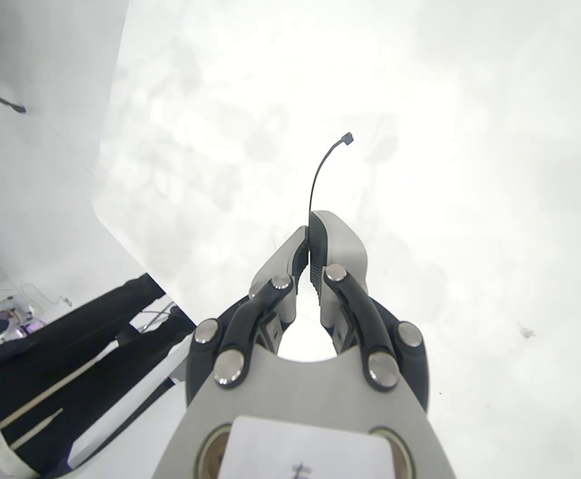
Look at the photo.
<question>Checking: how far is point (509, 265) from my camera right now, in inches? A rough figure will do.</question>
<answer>7 in</answer>
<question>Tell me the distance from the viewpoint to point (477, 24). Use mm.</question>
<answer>136 mm</answer>
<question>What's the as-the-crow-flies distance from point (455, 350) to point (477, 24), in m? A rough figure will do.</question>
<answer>0.28 m</answer>
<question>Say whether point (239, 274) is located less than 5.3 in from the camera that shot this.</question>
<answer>no</answer>
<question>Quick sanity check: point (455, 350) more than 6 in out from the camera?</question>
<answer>yes</answer>
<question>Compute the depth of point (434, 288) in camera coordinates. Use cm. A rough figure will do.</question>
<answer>20 cm</answer>
